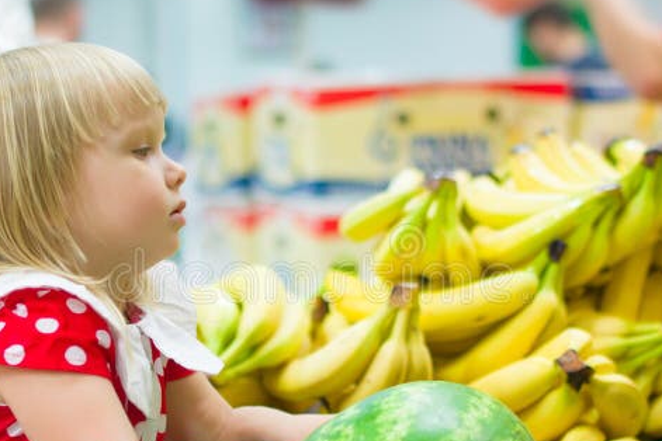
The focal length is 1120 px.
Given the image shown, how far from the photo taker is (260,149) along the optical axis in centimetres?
416

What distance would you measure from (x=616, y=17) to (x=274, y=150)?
165 centimetres

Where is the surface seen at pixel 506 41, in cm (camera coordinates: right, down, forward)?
(150, -153, 962)

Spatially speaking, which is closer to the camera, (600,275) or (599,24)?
(600,275)

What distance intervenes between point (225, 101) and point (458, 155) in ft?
3.56

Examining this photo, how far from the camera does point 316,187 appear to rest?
3.80 metres

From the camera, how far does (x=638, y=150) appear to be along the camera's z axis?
1.90 meters

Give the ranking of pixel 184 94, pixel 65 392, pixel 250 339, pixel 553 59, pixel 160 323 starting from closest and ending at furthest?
pixel 65 392, pixel 160 323, pixel 250 339, pixel 553 59, pixel 184 94

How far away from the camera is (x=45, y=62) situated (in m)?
1.21

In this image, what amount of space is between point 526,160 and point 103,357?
1.02 m

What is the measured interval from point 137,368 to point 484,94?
8.84ft

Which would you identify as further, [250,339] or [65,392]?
[250,339]

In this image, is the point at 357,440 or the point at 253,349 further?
the point at 253,349

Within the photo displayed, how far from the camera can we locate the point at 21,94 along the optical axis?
3.90 feet

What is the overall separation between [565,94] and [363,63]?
564 centimetres

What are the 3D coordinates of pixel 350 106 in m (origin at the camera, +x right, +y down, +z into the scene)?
(0.06, -0.38, 3.71)

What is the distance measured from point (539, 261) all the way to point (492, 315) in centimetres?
11

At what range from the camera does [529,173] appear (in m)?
1.88

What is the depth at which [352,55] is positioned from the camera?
30.7 ft

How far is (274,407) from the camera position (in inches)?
61.8

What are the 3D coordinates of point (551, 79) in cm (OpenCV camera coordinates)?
(75, -48, 382)

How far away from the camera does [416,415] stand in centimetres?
109

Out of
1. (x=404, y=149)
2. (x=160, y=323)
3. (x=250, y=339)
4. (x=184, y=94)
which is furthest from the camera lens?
(x=184, y=94)
